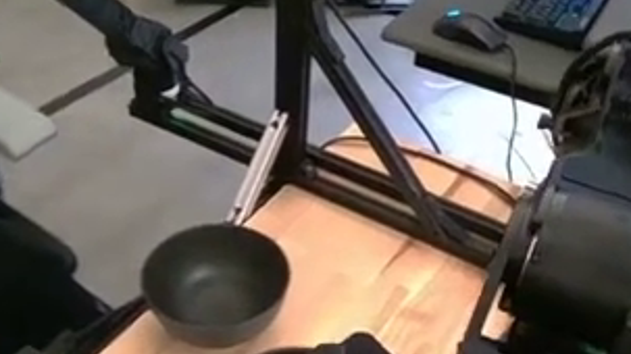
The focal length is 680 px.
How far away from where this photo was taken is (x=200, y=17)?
10.711 feet

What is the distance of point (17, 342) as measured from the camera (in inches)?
39.80

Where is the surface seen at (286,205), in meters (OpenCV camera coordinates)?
(-0.037, 0.038, 0.892)

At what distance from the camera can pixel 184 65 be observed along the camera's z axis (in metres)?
0.99

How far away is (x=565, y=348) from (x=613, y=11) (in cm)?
101.6

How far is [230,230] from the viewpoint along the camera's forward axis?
0.74 meters

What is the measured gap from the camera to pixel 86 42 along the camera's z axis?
9.946 feet

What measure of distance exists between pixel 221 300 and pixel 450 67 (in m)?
0.61

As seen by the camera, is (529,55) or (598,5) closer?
(529,55)

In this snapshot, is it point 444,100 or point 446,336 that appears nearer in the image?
point 446,336

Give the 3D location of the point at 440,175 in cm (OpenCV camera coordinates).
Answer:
(17.7, 0.0, 95.4)

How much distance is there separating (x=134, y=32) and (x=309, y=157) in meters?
0.27

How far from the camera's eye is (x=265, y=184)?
2.928 feet

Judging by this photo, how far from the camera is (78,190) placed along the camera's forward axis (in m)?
2.24

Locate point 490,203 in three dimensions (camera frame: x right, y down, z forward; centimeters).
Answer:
(23.9, 3.6, 91.1)

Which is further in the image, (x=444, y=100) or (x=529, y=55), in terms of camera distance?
(x=444, y=100)

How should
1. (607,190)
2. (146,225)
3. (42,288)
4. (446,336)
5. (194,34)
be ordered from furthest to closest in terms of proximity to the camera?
(194,34), (146,225), (42,288), (446,336), (607,190)

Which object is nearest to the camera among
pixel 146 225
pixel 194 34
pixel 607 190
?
pixel 607 190

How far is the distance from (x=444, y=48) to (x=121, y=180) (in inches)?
57.42

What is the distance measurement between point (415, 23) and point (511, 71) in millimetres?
196

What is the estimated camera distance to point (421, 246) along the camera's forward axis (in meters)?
0.84

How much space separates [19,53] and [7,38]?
0.15 meters

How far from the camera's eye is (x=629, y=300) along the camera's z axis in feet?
0.79
